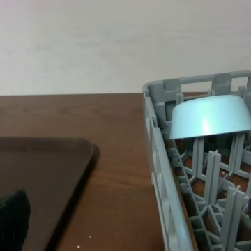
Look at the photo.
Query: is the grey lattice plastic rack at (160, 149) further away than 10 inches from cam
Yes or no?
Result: No
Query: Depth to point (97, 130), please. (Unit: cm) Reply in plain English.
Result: The distance between the lens and point (97, 130) is 49.0 centimeters.
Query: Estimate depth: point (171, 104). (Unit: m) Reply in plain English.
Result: Along the camera's viewing axis, point (171, 104) is 0.430 meters out.
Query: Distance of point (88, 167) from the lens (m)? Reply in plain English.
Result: Relative to the camera, point (88, 167) sits at a depth of 0.388 meters.
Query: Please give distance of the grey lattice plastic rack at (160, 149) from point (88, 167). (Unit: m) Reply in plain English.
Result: The 3D distance between the grey lattice plastic rack at (160, 149) and point (88, 167) comes to 0.199 meters.
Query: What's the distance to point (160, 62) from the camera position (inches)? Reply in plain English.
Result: From the lens, point (160, 62) is about 22.6 inches away.
